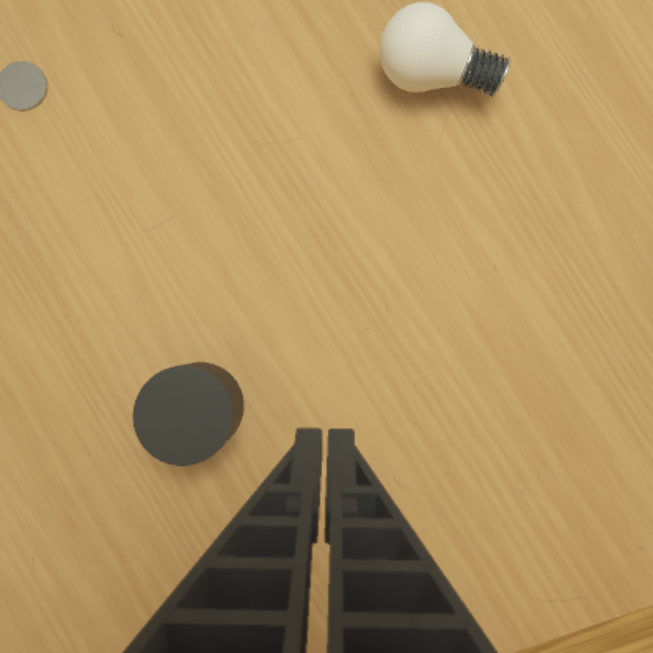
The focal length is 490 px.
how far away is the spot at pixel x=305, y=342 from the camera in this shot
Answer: 22.0 cm
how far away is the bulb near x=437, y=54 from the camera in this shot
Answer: 19.2 cm
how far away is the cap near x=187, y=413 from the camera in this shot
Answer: 19.4 cm
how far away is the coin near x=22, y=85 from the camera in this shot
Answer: 22.1 cm
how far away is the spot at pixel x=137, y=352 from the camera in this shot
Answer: 22.0 cm
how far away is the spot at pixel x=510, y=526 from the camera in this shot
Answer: 21.8 cm
